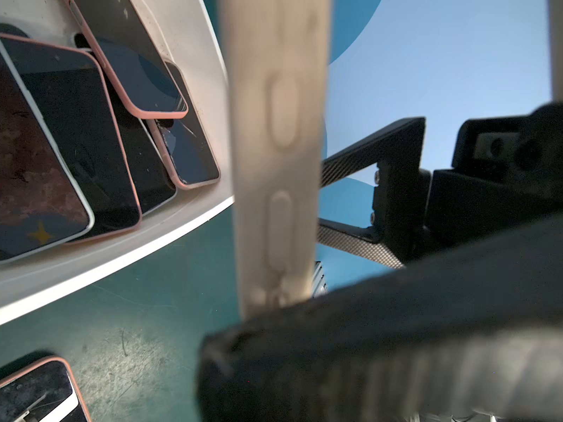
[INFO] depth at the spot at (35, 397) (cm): 17.6
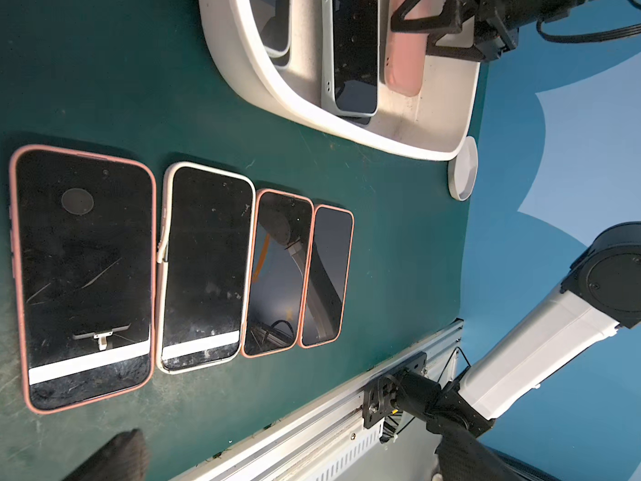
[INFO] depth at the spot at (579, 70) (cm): 59.7
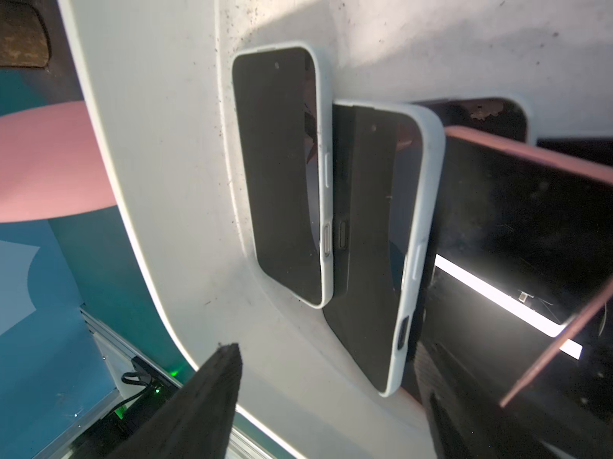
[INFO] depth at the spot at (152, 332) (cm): 43.4
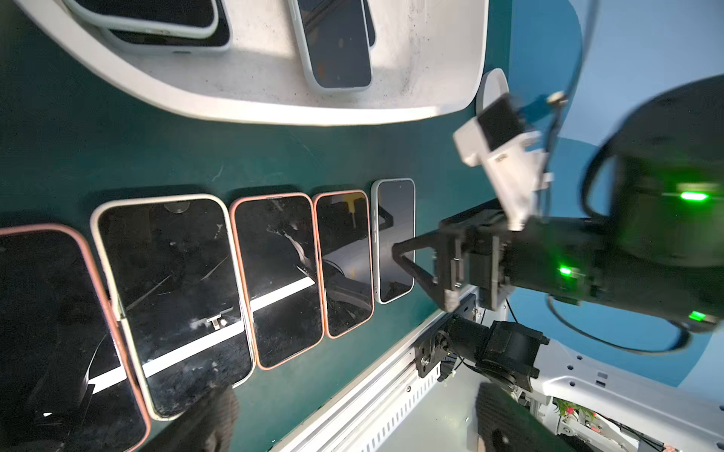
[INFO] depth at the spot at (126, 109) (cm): 15.6
